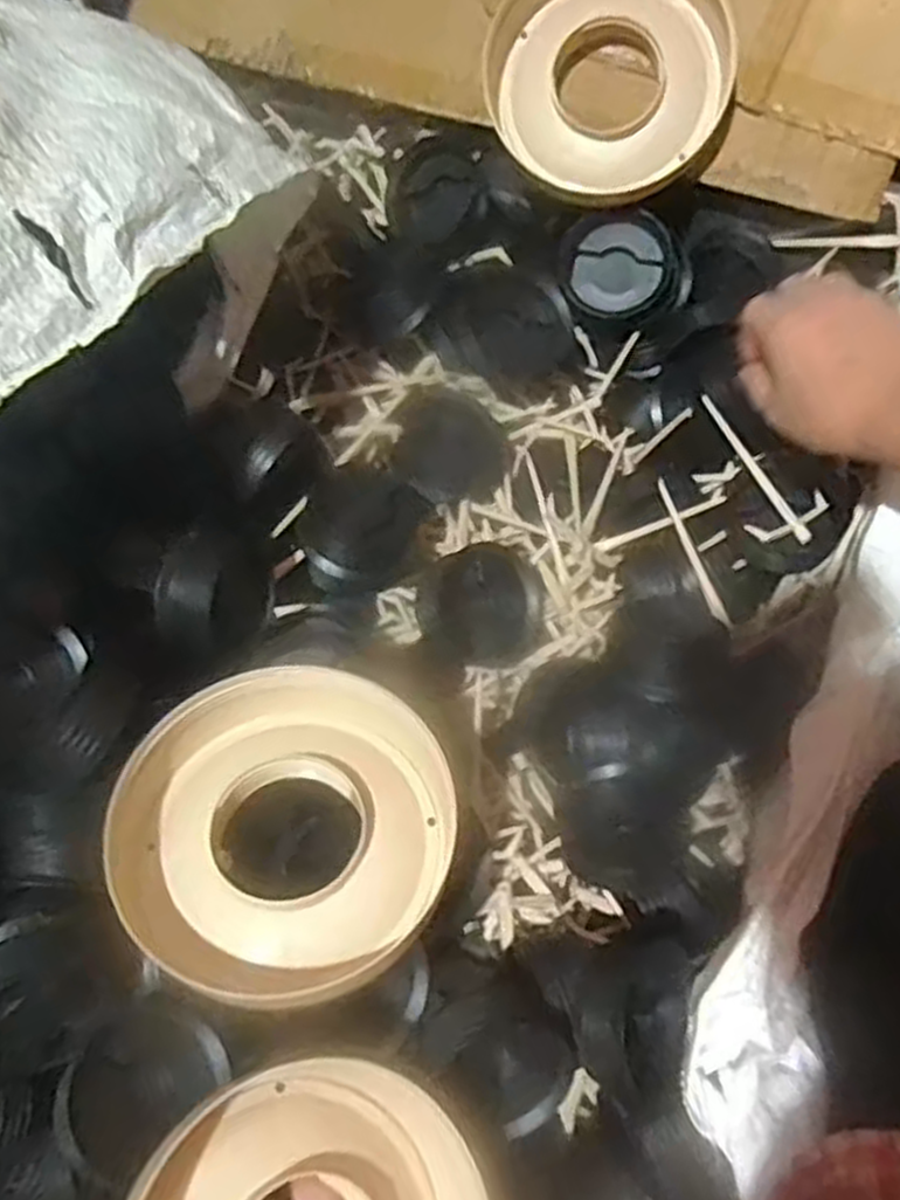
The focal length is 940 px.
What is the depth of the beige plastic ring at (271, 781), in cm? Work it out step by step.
Edges: (103, 837), (458, 837)
Physical span ≈ 17.8 cm
Span in the image = 458 − 103 = 355 px
Distance from the camera = focal length × physical span / span in the image = 940 × 17.8 / 355 = 47.1 cm
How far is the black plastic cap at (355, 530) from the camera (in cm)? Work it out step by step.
Edges: (296, 522), (425, 521)
Physical span ≈ 7.9 cm
Span in the image = √((425 − 296)² + (522 − 521)²) = 129 px
Distance from the camera = focal length × physical span / span in the image = 940 × 7.9 / 129 = 57.6 cm
